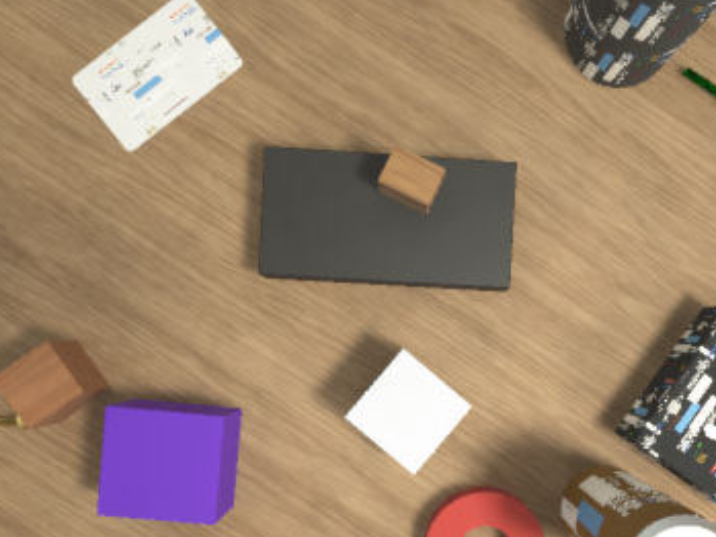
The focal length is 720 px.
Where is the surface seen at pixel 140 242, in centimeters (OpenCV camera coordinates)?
(-12.7, -1.3, 44.8)

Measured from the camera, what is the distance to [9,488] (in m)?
0.44

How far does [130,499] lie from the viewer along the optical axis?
15.29 inches

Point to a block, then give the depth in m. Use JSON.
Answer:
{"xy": [409, 410], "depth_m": 0.380}

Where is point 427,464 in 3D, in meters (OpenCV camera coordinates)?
(0.042, 0.119, 0.424)

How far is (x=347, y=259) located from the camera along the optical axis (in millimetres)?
412

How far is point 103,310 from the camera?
17.53 inches

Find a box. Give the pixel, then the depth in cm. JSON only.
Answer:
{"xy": [378, 230], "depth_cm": 41.3}

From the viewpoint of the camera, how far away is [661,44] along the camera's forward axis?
372 millimetres

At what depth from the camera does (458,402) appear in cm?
37.9

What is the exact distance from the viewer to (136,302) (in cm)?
44.4

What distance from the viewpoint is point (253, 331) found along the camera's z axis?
0.44 m
